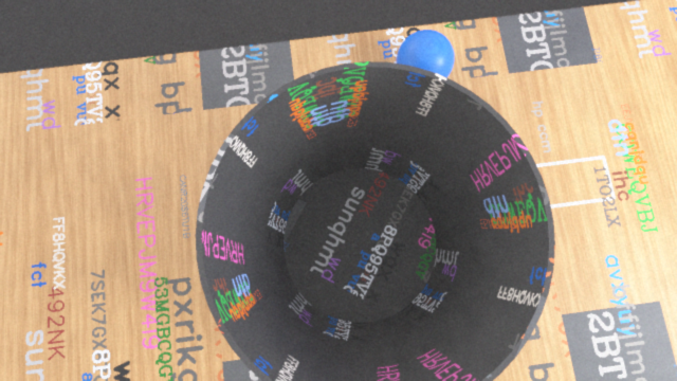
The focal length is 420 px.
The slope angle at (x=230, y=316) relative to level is 85°.
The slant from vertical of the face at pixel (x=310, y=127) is 10°.
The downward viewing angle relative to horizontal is 80°.
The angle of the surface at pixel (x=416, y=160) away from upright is 13°.
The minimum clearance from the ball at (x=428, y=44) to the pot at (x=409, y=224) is 6 cm.
